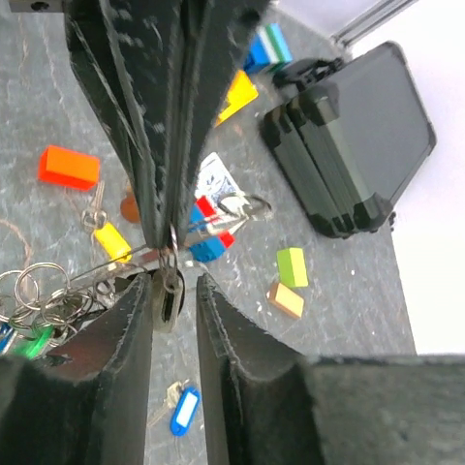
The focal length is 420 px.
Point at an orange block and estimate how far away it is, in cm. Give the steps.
Pixel: (68, 169)
Opposite edges: (40, 161), (99, 175)
Span in pixels = sqrt((99 - 40)**2 + (175 - 161)**2) = 61 px
Physical span ~ 5.5 cm
Depth = focal length * physical span / span in pixels = 420 * 5.5 / 61 = 37.9 cm
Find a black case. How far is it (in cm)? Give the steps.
Pixel: (361, 138)
Opposite edges: (323, 78), (394, 202)
Span in pixels = sqrt((394 - 323)**2 + (202 - 78)**2) = 143 px
Physical span ~ 20.1 cm
Depth = focal length * physical span / span in pixels = 420 * 20.1 / 143 = 59.0 cm
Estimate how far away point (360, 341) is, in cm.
62.3
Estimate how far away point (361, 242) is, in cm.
69.4
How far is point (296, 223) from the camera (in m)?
0.60
